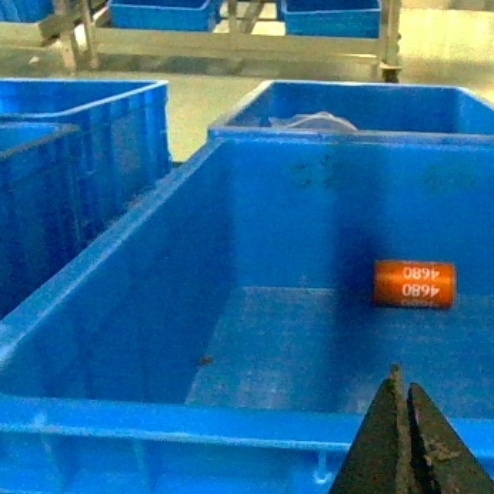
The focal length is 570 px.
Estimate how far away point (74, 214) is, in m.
0.588
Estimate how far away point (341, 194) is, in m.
0.559
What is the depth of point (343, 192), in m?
0.558
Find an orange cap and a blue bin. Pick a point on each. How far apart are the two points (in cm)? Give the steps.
Orange cap: pixel (404, 283), depth ≈ 54.8 cm
Blue bin: pixel (119, 116), depth ≈ 78.0 cm
Gap across the image ≈ 42.2 cm
Depth gap = 78.0 - 54.8 = 23.2 cm
Straight-line distance = sqrt(gap across the image^2 + depth gap^2) = sqrt(42.2^2 + 23.2^2) = 48.2 cm
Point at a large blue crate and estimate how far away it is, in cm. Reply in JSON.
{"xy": [154, 419], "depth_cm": 16.1}
